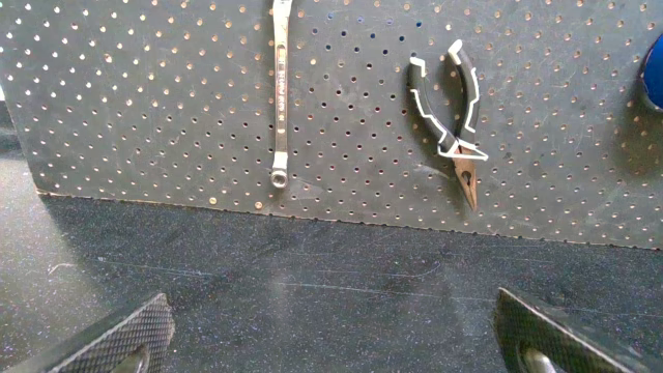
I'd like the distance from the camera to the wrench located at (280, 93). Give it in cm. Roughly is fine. 32
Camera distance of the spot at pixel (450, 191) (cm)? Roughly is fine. 36
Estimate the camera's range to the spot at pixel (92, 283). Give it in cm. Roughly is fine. 28
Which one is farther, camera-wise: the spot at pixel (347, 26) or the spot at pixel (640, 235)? spot at pixel (640, 235)
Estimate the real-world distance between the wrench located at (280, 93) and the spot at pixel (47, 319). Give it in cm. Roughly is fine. 26
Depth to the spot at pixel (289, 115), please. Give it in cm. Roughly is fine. 33
